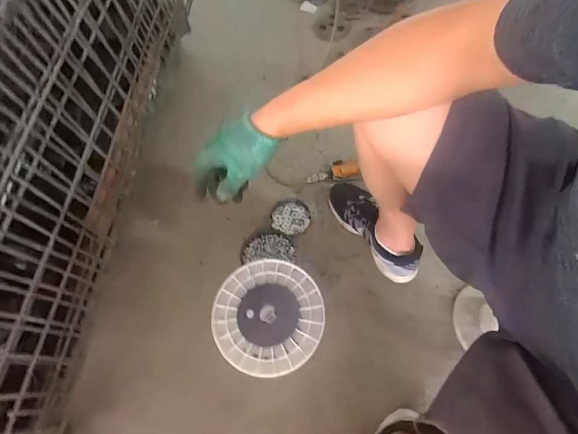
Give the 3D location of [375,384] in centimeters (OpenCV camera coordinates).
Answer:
(18.9, 36.6, 74.5)

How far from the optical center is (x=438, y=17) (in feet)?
1.143

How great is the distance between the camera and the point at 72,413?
730mm

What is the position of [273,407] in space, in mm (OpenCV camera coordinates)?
(-33, 400, 717)

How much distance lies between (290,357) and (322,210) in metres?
0.421

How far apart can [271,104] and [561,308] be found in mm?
358

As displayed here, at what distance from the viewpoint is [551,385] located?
360 mm

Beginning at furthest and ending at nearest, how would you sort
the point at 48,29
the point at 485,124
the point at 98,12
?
1. the point at 98,12
2. the point at 48,29
3. the point at 485,124

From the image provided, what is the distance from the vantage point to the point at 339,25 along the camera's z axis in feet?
3.769

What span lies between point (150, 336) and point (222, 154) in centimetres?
55.5

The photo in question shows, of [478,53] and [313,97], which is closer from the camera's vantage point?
[478,53]

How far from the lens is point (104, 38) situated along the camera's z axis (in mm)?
679

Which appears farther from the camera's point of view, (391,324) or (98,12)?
(391,324)

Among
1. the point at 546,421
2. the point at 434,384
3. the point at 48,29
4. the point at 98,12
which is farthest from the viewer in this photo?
the point at 434,384

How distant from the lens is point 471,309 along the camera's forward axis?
74.6 centimetres

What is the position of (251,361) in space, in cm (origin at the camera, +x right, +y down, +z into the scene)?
(-6.1, 23.8, 56.0)

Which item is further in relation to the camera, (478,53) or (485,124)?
(485,124)

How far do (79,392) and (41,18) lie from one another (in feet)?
2.374

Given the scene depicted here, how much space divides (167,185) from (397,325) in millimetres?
703

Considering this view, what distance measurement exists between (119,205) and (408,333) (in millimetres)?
731

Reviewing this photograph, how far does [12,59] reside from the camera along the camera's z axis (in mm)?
483

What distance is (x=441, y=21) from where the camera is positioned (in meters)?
0.343

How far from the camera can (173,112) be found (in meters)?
1.071
